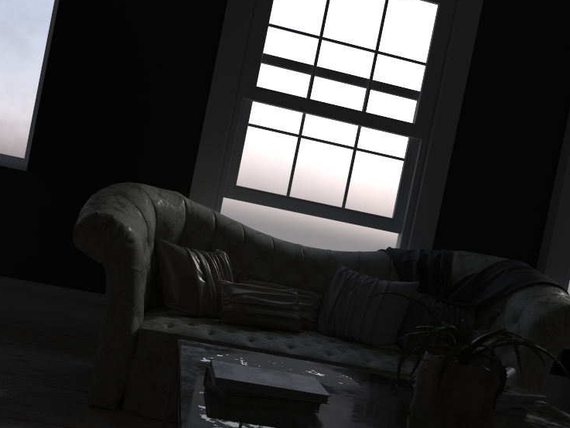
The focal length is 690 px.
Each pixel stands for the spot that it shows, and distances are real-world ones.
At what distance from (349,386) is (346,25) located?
3480 mm

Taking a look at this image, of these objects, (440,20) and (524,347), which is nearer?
(524,347)

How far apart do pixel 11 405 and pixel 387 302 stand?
2156mm

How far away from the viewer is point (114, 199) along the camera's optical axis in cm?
362

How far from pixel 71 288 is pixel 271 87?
203 cm

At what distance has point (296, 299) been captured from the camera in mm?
4073

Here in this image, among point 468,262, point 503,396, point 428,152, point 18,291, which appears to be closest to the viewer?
point 503,396

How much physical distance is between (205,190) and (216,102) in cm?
62

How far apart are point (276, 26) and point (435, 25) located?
119 centimetres

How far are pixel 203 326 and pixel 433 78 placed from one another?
2.73 m

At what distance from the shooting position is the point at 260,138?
16.5 ft

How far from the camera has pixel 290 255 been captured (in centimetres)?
445

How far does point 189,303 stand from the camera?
379 cm

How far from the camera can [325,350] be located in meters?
3.62

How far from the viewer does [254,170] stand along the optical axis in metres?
5.03

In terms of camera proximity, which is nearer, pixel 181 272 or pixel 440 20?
pixel 181 272

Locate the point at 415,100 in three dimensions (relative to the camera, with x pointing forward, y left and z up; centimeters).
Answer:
(516, -97, 84)

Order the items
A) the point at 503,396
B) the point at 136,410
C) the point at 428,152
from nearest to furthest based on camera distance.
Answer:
the point at 503,396 < the point at 136,410 < the point at 428,152

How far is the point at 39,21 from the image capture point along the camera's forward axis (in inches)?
203

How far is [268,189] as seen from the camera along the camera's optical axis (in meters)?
5.05

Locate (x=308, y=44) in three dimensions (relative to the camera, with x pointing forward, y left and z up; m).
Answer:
(5.04, -0.17, 1.22)

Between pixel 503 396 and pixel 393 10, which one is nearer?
pixel 503 396

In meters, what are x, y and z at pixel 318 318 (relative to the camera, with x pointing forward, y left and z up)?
(4.26, -0.21, -0.65)
